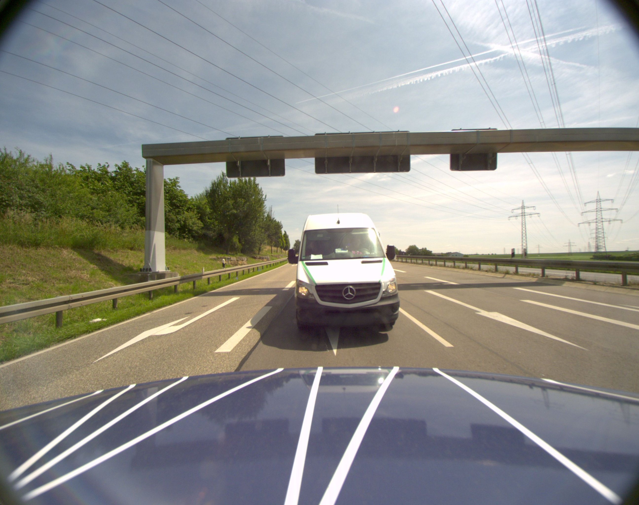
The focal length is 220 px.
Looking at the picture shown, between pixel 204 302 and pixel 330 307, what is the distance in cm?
639

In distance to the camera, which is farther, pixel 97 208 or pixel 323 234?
pixel 97 208

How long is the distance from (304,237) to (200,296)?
6453mm

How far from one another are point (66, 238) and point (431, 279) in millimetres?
16879

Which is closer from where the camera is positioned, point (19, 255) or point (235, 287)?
point (19, 255)

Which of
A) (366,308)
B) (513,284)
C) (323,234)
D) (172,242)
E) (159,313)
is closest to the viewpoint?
(366,308)

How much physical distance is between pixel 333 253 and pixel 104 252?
1185 cm

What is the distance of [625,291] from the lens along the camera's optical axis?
7007 millimetres

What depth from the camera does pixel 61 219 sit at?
10.00 meters

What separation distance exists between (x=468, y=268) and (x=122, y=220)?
2218 cm

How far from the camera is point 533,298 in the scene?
22.9ft

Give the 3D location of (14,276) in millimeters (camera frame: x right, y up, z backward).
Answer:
(-9037, -636, -6621)

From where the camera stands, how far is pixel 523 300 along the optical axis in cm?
677

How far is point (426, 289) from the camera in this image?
9.42 m

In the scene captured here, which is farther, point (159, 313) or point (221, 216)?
point (221, 216)

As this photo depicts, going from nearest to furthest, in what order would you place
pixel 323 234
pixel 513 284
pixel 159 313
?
pixel 323 234
pixel 159 313
pixel 513 284

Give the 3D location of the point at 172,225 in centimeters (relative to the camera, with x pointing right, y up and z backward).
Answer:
(-1129, 227, -1705)

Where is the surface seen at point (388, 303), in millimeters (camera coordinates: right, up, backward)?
(1138, -810, -3754)

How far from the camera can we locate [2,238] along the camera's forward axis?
729 centimetres

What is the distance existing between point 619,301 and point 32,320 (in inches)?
558

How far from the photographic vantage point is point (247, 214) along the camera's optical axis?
22089 millimetres

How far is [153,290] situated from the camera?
7.49 m

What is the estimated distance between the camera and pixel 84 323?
5.78 meters
